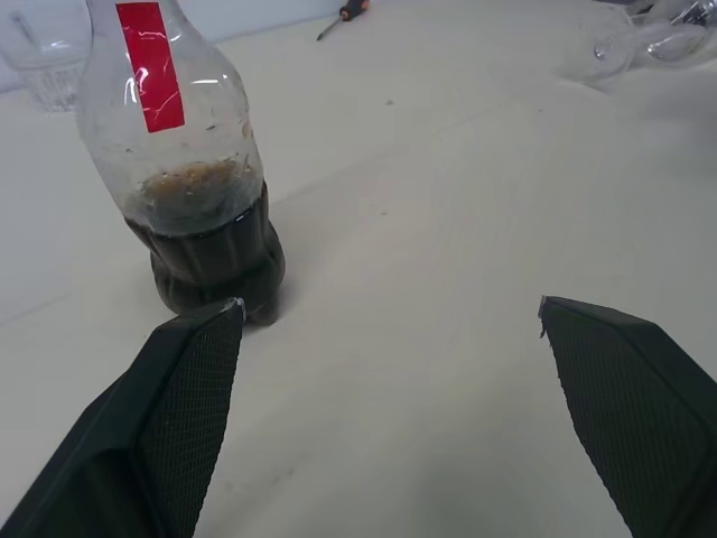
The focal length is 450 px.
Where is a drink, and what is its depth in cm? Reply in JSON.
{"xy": [210, 257], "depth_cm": 18.0}
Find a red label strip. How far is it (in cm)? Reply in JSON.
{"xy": [140, 19], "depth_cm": 13.3}
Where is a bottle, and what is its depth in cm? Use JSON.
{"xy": [168, 135], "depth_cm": 15.0}
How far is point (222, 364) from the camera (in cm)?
8.7
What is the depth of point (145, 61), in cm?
13.8
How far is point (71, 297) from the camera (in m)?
0.230
